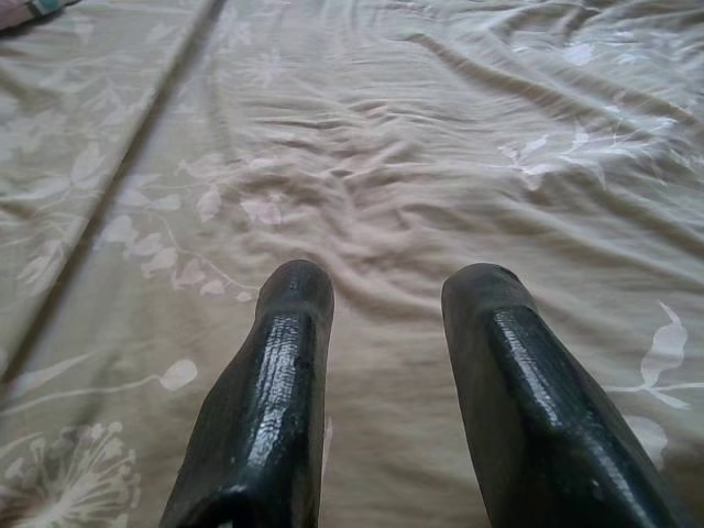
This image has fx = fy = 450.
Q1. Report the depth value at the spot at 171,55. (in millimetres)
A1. 503 mm

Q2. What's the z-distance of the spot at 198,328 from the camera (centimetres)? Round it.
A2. 30 cm

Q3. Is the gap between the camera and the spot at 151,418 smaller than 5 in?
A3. no

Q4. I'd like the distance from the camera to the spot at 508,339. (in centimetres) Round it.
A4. 7 cm

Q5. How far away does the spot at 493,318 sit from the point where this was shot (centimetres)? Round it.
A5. 7 cm

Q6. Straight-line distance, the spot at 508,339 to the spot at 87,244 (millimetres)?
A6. 350 mm

